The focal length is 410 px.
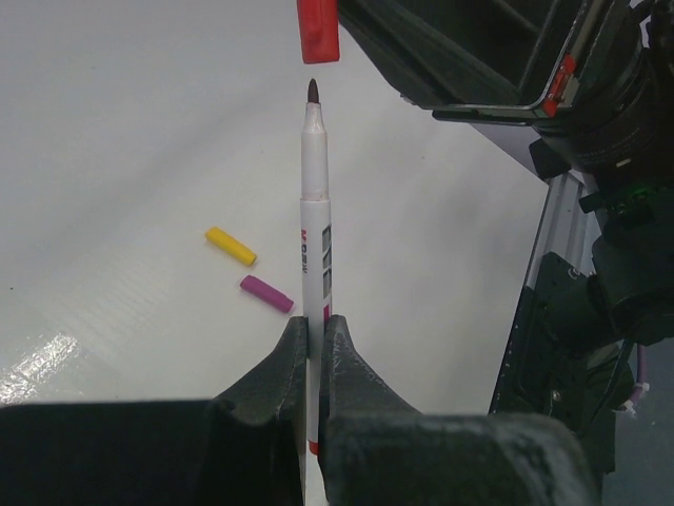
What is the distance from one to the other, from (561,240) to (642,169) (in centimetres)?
32.3

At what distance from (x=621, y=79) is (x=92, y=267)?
1.032 feet

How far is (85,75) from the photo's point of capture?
352 mm

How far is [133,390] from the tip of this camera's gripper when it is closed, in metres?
0.163

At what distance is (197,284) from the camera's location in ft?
0.973

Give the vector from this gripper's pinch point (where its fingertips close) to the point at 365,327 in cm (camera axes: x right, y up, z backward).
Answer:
(2.8, -3.3, -18.9)

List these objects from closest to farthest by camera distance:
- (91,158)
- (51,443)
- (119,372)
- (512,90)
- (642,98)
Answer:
(51,443) < (512,90) < (642,98) < (119,372) < (91,158)

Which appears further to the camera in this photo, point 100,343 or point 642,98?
point 100,343

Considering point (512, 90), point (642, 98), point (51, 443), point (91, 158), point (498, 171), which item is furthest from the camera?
point (498, 171)

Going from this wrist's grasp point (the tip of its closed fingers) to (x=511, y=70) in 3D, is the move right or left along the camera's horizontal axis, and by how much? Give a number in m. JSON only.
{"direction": "right", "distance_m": 0.064}

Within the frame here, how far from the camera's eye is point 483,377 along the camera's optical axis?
1.181 feet

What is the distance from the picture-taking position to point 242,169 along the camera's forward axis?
36.9cm

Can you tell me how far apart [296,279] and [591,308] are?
0.265 metres

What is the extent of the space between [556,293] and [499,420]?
468 millimetres

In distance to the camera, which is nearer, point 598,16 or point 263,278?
point 598,16

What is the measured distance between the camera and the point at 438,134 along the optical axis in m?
0.533

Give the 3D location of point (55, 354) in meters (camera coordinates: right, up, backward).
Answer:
(-0.169, -0.058, -0.239)

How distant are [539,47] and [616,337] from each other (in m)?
0.320

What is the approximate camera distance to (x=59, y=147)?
30.8 cm

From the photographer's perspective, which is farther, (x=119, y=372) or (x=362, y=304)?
(x=362, y=304)

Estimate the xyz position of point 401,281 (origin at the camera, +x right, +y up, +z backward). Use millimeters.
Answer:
(55, -23, -378)

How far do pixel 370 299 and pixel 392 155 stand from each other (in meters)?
0.195

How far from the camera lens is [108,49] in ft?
1.240

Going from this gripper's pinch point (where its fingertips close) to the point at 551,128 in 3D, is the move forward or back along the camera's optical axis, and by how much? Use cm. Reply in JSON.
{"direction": "forward", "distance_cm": 4.9}

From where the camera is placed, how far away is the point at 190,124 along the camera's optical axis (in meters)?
0.371

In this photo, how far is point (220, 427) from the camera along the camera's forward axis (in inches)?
1.59

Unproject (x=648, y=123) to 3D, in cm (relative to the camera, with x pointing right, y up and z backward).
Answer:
(14.9, 6.5, -19.7)
